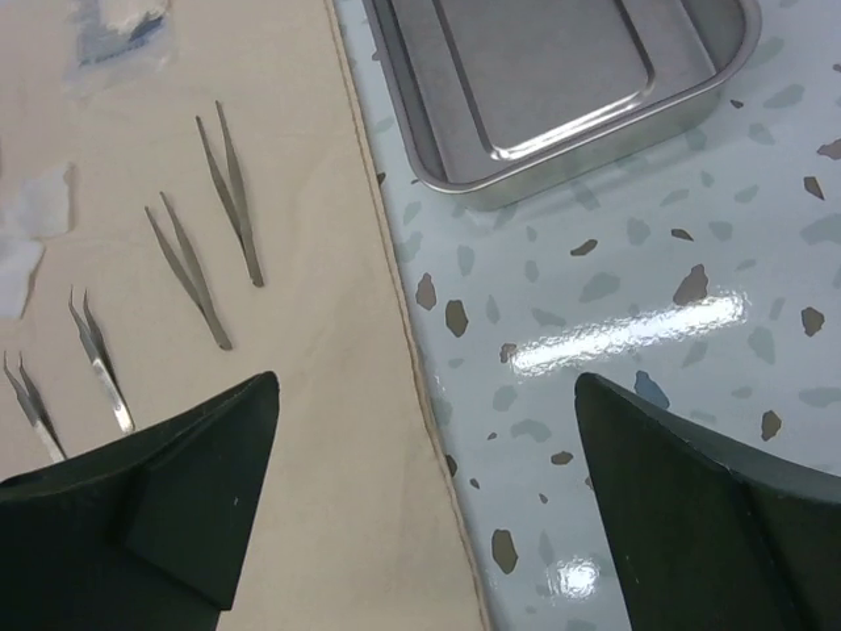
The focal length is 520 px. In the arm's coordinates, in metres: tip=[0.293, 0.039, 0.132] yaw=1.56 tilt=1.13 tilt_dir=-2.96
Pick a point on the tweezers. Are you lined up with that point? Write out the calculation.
Tweezers: at (234, 204)
Spot straight below the gripper: (518, 407)
Error right in the image ≈ -0.181 m
Error up in the image ≈ 0.135 m
Image right, in the arm's axes = (cos(yaw), sin(yaw)) = (cos(1.56), sin(1.56)) = (0.011, 1.000)
Image up, in the arm's axes = (-sin(yaw), cos(yaw)) = (-1.000, 0.011)
Move = error right × image right + error up × image up = -0.181 × (0.011, 1.000) + 0.135 × (-1.000, 0.011) = (-0.137, -0.180) m
Goal = tip + move = (0.293, 0.039) + (-0.137, -0.180) = (0.156, -0.141) m
Distance to move = √((-0.137)² + (-0.180)²) = 0.226 m
Lined up (within 0.02 m)? 0.226 ≥ 0.02, so no
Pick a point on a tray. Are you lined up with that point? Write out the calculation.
Tray: at (521, 95)
Spot straight below the gripper: (518, 407)
Error right in the image ≈ 0.009 m
Error up in the image ≈ 0.168 m
Image right, in the arm's axes = (cos(yaw), sin(yaw)) = (cos(1.56), sin(1.56)) = (0.011, 1.000)
Image up, in the arm's axes = (-sin(yaw), cos(yaw)) = (-1.000, 0.011)
Move = error right × image right + error up × image up = 0.009 × (0.011, 1.000) + 0.168 × (-1.000, 0.011) = (-0.168, 0.011) m
Goal = tip + move = (0.293, 0.039) + (-0.168, 0.011) = (0.125, 0.050) m
Distance to move = √((-0.168)² + 0.011²) = 0.168 m
Lined up (within 0.02 m)? 0.168 ≥ 0.02, so no
